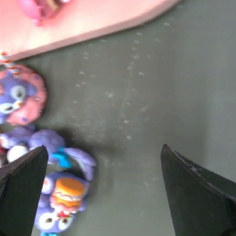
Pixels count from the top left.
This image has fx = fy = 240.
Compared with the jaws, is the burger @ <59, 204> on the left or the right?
Left
